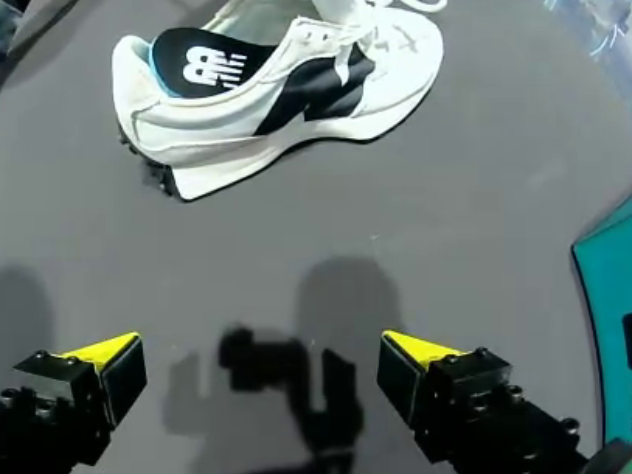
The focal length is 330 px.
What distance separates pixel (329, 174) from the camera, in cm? 25.7
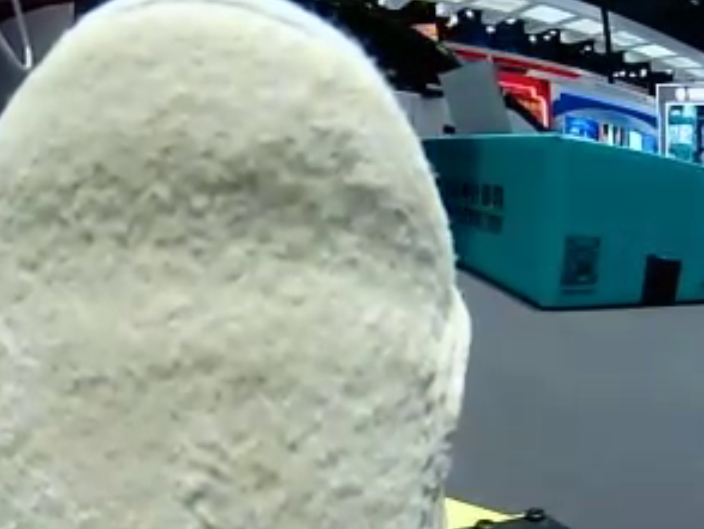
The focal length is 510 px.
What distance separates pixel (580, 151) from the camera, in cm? 38.1
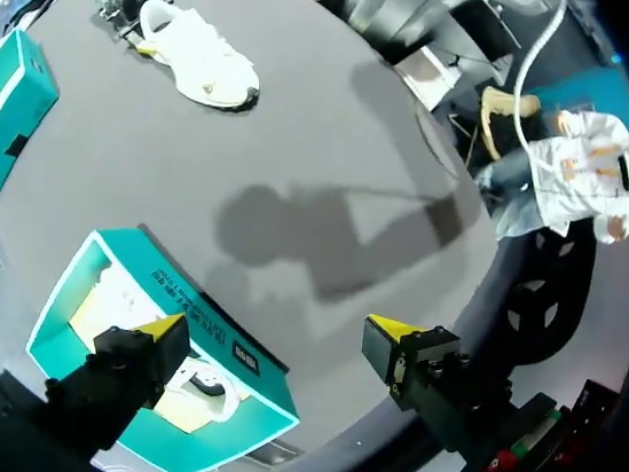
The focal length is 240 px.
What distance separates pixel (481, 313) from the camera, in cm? 169.3
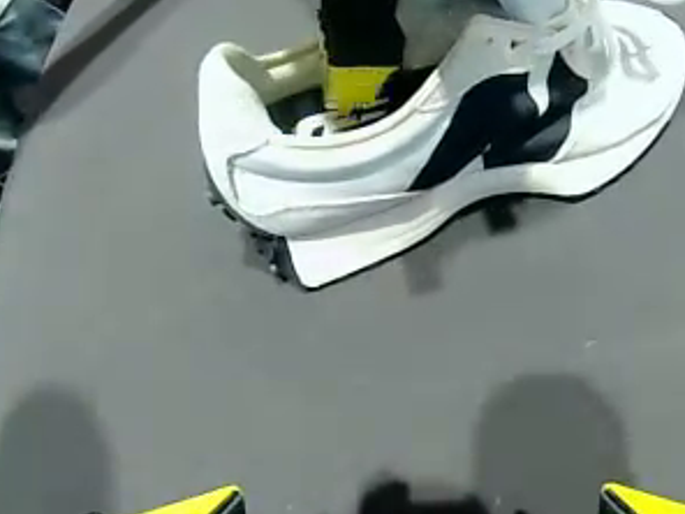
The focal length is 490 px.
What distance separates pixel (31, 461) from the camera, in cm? 26.0
